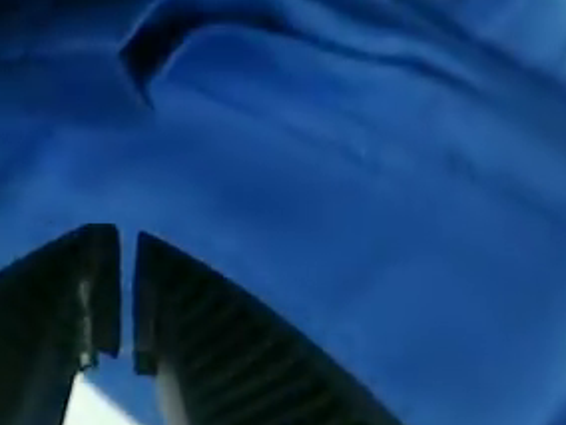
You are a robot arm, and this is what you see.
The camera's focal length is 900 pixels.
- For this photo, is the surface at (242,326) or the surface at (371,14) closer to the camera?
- The surface at (242,326).
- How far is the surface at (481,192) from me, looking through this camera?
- 161 millimeters.
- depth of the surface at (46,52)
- 139 millimeters.
